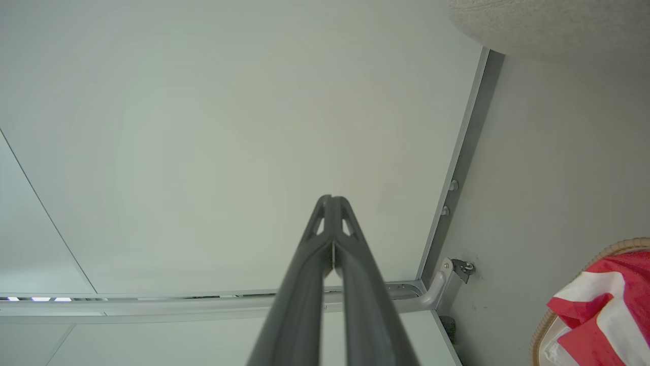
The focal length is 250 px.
camera-nearest of the spot at pixel (83, 15) and the spot at pixel (488, 203): spot at pixel (83, 15)
the spot at pixel (209, 70) camera distance (m): 0.54
camera range to the spot at pixel (387, 225) (m): 0.80
